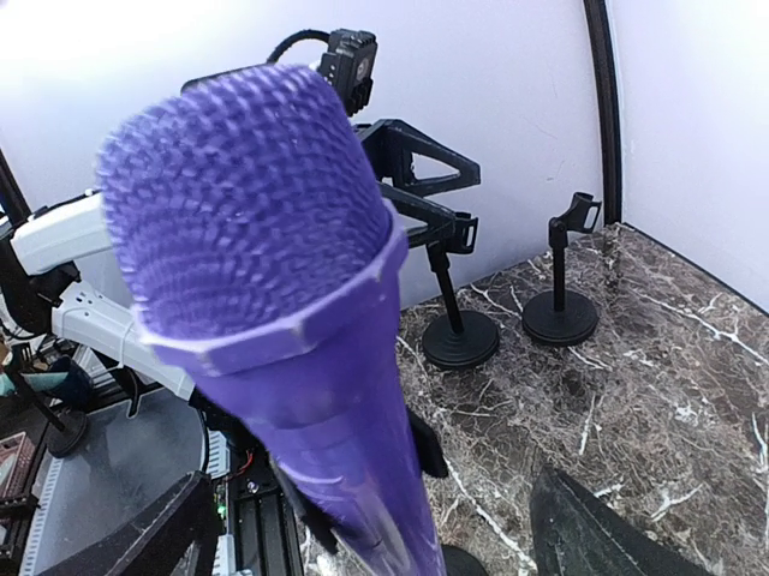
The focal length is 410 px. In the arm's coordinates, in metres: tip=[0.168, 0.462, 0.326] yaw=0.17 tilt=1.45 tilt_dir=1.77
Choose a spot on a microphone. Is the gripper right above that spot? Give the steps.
Microphone: at (260, 245)
Where the gripper would land: (374, 497)
Error right in the picture ≈ 0.001 m
Error up in the picture ≈ 0.001 m
Picture right, in the arm's axes = (cos(yaw), sin(yaw)) = (cos(0.17), sin(0.17)) = (0.986, 0.169)
Picture up, in the arm's axes = (-sin(yaw), cos(yaw)) = (-0.169, 0.986)
Move = error right × picture right + error up × picture up = 0.001 × (0.986, 0.169) + 0.001 × (-0.169, 0.986) = (0.001, 0.001) m
Target = tip + move = (0.168, 0.462) + (0.001, 0.001) = (0.169, 0.463) m
Length of the move = √(0.001² + 0.001²) = 0.001 m
Lined up (within 0.02 m)? 0.001 < 0.02, so yes
